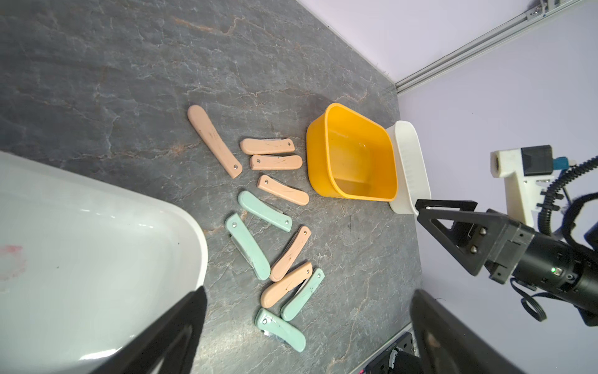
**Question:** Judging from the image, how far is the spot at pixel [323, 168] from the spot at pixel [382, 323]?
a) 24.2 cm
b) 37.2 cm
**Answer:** b

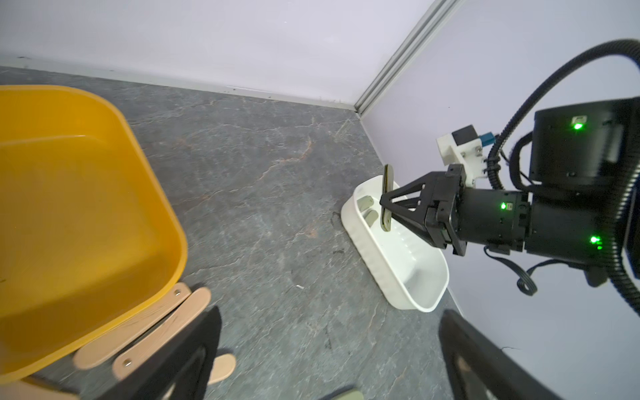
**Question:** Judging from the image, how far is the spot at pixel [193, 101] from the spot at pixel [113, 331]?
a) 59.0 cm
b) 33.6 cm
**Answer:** b

